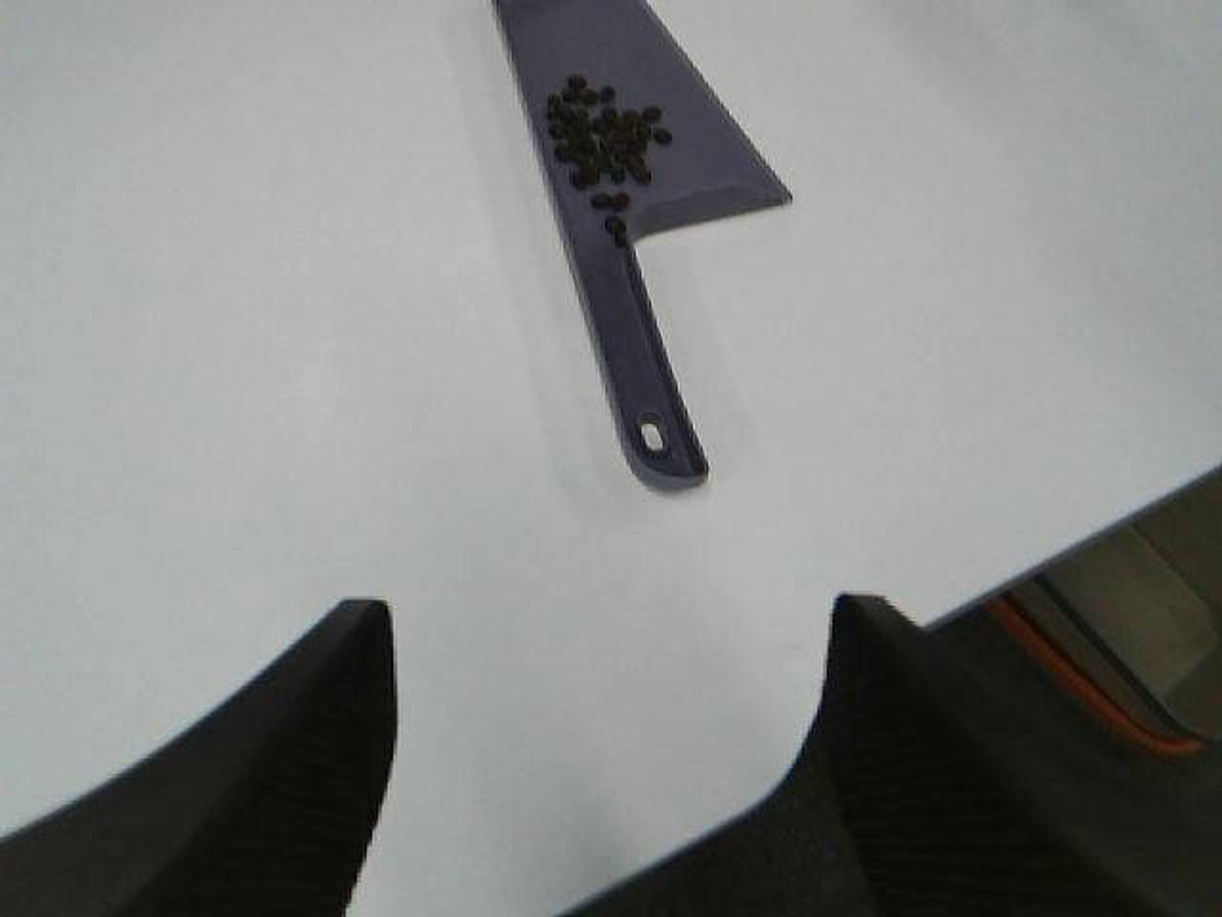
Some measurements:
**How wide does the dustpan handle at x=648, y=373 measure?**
~3.0cm

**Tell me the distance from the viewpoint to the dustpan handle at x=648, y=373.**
~41.8cm

